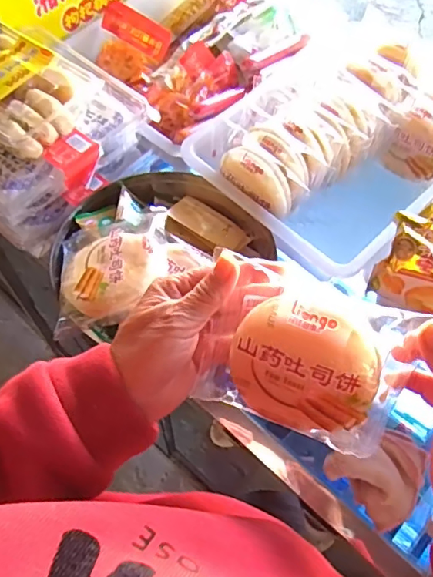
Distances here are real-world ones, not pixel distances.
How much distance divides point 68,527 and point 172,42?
680mm

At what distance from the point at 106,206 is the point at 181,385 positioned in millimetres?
295

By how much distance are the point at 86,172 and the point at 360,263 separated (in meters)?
0.299

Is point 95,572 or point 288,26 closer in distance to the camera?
point 95,572

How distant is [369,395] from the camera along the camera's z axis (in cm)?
31.1

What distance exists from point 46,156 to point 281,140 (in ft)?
0.805

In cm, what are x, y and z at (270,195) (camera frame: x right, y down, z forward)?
(5.7, -9.7, 54.7)

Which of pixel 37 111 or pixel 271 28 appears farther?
pixel 271 28

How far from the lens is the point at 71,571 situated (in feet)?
0.627

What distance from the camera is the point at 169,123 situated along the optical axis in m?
0.646

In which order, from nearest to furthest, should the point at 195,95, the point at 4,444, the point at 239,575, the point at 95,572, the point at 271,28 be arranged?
the point at 95,572 → the point at 239,575 → the point at 4,444 → the point at 195,95 → the point at 271,28

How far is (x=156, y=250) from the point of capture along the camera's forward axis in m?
0.480

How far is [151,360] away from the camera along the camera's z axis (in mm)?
297

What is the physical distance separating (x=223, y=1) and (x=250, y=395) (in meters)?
0.659

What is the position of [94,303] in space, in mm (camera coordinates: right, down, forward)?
(-108, 14, 451)

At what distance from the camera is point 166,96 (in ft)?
2.096

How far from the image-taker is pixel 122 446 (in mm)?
307

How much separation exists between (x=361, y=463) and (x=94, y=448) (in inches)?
10.49

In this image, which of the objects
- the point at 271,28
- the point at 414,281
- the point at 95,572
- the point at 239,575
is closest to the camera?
the point at 95,572

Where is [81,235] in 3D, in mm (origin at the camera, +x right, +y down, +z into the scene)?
(-144, -55, 545)

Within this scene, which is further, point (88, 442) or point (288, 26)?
point (288, 26)

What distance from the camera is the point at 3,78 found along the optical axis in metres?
0.517

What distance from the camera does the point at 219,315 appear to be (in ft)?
1.128
